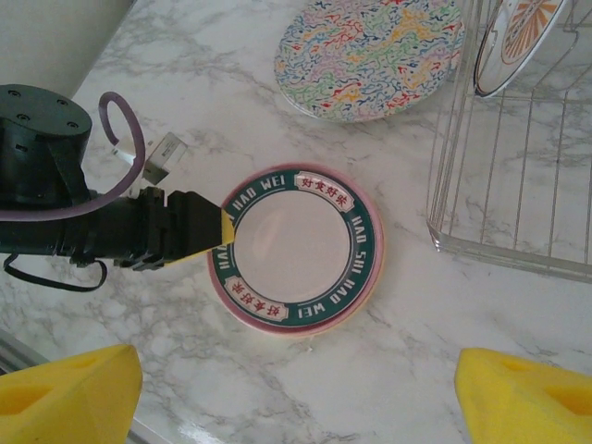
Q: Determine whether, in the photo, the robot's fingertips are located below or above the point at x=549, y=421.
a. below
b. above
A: b. above
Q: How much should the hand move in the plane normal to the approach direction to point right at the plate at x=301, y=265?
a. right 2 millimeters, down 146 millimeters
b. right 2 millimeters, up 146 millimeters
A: a. right 2 millimeters, down 146 millimeters
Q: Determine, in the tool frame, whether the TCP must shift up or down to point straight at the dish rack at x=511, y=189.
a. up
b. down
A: b. down
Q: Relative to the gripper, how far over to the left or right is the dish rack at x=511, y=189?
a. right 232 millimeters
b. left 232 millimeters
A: a. right 232 millimeters
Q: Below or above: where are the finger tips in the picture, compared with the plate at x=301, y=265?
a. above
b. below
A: b. below
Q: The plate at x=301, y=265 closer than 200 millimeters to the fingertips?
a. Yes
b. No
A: b. No
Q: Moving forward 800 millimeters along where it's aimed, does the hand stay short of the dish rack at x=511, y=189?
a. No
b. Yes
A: a. No
